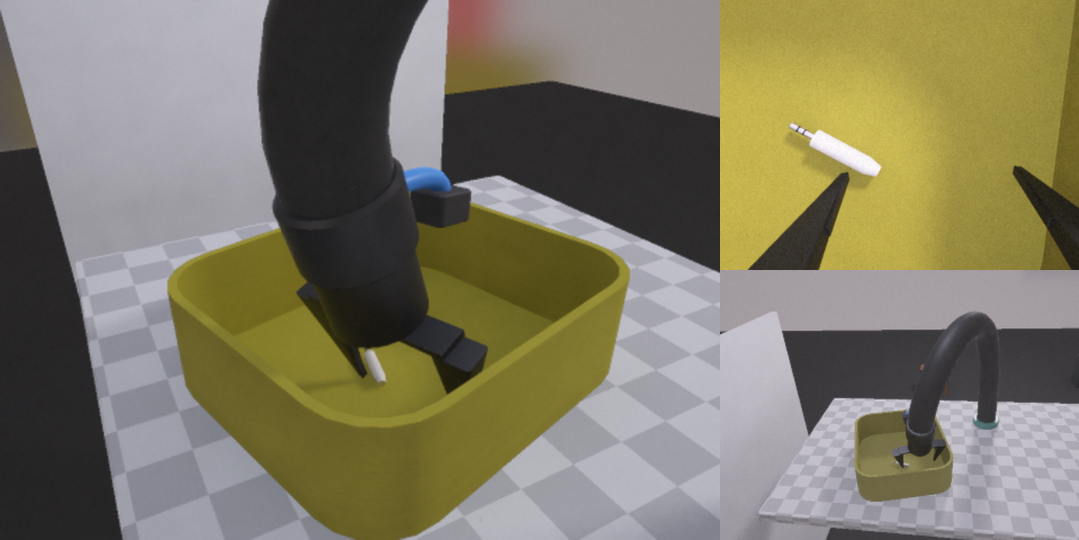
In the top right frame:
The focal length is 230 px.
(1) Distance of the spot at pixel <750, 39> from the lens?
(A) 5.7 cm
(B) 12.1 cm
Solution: (B)
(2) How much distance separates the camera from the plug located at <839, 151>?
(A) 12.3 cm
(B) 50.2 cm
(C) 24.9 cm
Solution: (A)
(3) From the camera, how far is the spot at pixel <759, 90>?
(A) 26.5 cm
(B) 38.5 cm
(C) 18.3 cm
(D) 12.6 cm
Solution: (D)
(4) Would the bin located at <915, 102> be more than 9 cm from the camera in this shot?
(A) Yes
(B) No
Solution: (A)
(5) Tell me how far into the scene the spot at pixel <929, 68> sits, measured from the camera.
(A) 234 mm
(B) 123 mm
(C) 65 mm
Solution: (B)
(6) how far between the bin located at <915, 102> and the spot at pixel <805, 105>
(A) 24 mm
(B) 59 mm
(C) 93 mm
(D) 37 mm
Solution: (B)
